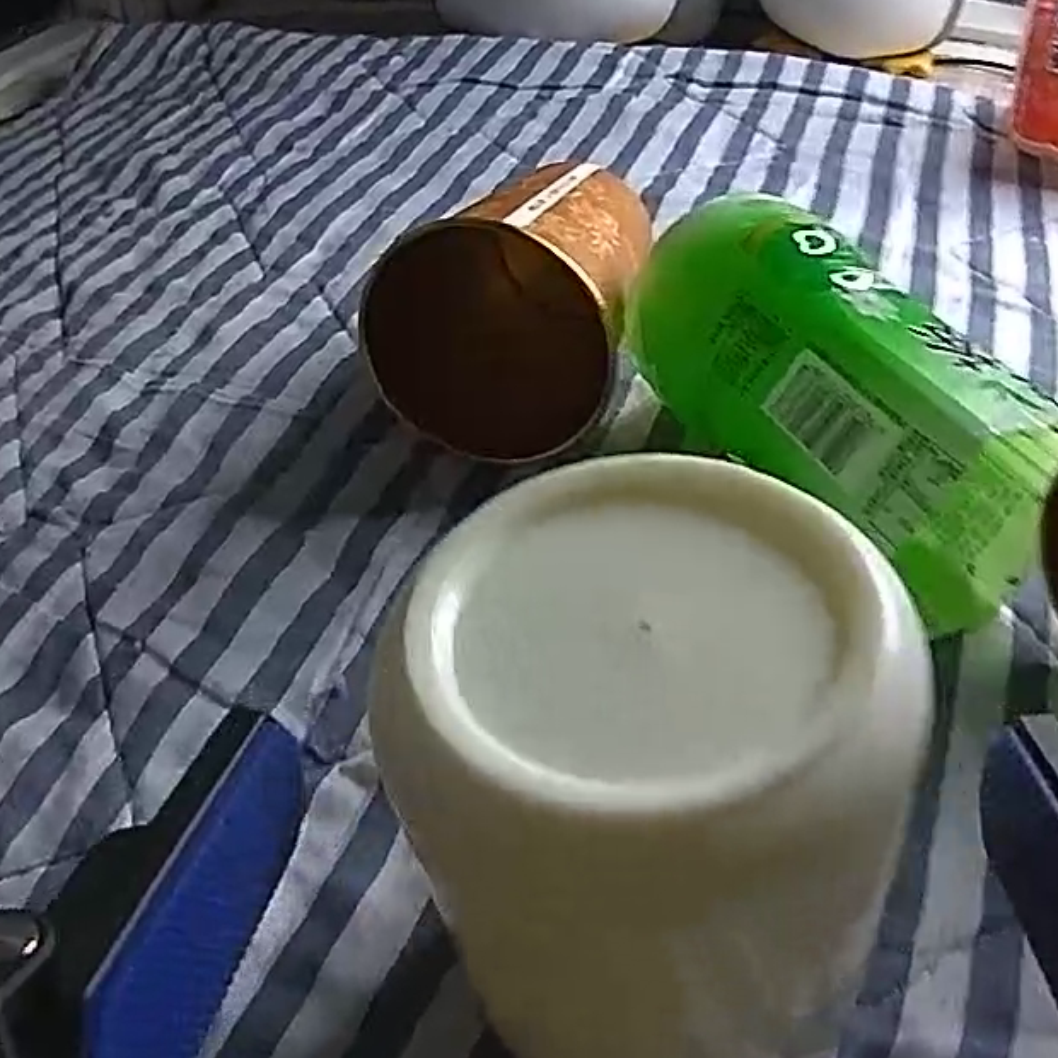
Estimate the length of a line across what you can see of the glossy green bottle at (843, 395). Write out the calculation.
Actual span ≈ 12.5 cm
Endpoints: (657, 244), (1036, 552)
Span in the image = sqrt((1036 - 657)^2 + (552 - 244)^2) = 488 px
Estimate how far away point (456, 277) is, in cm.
29.7
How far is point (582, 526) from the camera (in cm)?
14.2
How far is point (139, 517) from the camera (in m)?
0.286
